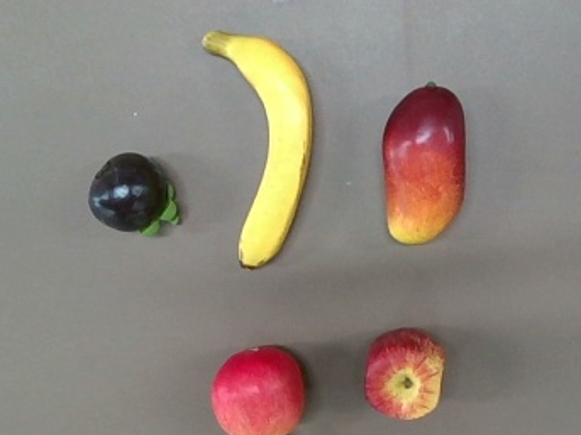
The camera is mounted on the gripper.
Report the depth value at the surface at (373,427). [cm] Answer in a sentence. Looking through the camera, the surface at (373,427) is about 57.7cm away.
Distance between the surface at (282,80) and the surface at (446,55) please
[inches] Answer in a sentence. A straight line from the surface at (282,80) to the surface at (446,55) would be 5.1in long.
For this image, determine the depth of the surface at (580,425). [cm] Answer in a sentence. The depth of the surface at (580,425) is 54.7cm.
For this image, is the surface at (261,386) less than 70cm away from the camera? Yes
